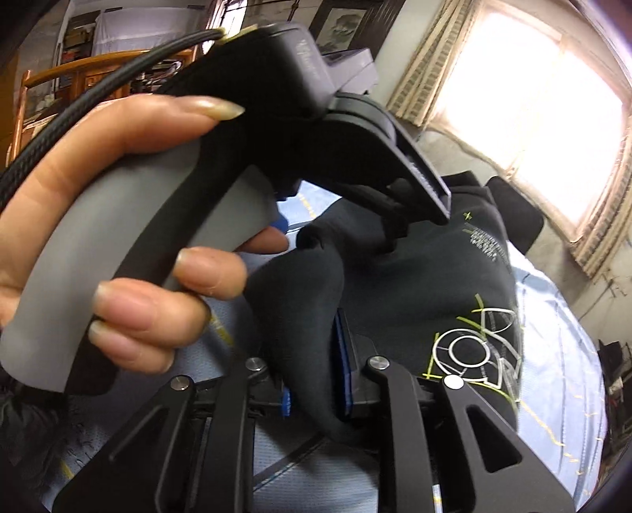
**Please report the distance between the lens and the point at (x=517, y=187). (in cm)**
Around 90.3 cm.

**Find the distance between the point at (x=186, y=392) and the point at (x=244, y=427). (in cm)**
Straight line: 2.4 cm.

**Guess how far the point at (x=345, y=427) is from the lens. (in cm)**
Estimated at 7.8 cm.

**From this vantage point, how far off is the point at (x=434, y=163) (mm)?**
Approximately 1210 mm.

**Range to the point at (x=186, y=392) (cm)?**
Somewhere near 6.3 cm.

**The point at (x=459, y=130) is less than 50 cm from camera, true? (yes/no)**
No.

